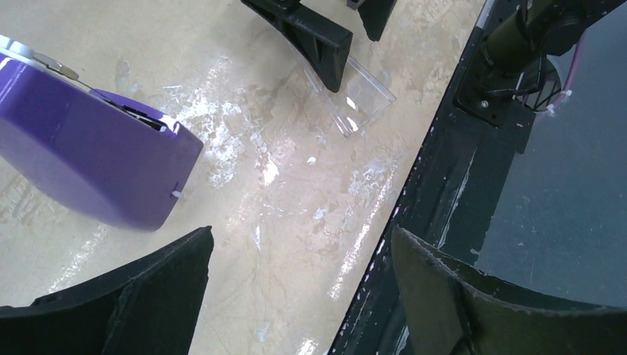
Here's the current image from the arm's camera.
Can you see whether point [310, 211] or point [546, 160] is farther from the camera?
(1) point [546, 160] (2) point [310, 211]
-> 1
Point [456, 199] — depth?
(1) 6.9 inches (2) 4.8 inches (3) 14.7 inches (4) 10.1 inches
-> 3
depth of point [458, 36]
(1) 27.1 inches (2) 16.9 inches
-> 2
